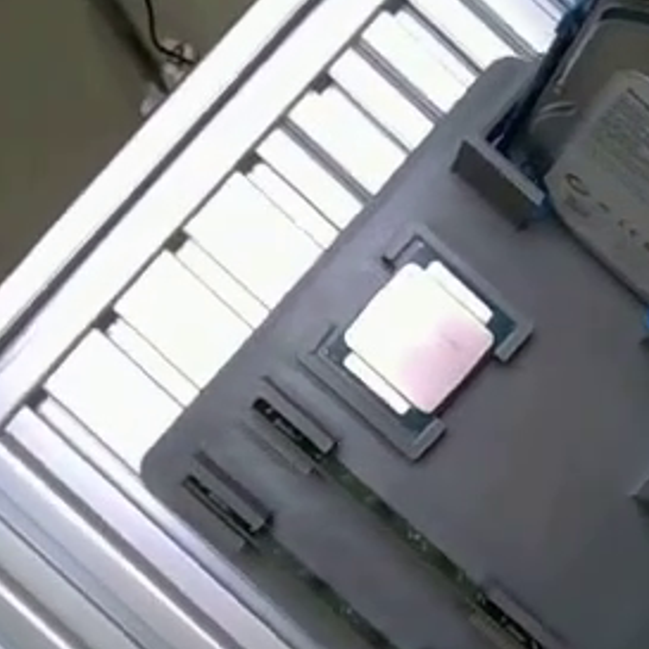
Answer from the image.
(1) Estimate the width of the square silver processor chip: is it below 2.3 in?
Solution: Yes.
(2) To place the grey parts holder at pixel (417,471) at the square silver processor chip, would a person move it down or up in the picture?
Solution: Up.
